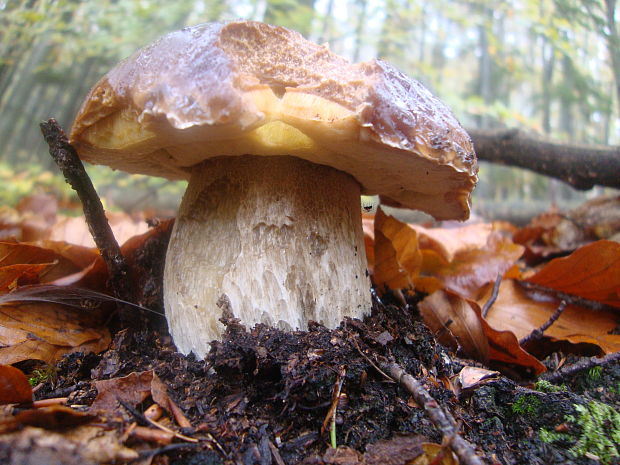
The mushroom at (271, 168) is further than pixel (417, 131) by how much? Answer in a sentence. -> Seen from the camera, the mushroom at (271, 168) lies further off than pixel (417, 131) by about 25 mm.
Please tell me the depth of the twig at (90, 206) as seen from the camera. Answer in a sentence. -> The twig at (90, 206) lies at roughly 177 mm from the camera.
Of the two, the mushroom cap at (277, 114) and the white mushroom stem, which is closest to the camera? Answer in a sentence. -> Comparing the mushroom cap at (277, 114) and the white mushroom stem, the smaller distance from the camera belongs to the mushroom cap.
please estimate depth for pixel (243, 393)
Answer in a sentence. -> From the viewpoint of this photo, pixel (243, 393) is 153 mm away.
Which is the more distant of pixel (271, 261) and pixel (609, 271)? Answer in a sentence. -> In this photo, of pixel (271, 261) and pixel (609, 271), the more distant one is pixel (609, 271).
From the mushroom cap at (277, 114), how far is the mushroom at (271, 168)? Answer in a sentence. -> The mushroom cap at (277, 114) and the mushroom at (271, 168) are 35 mm apart.
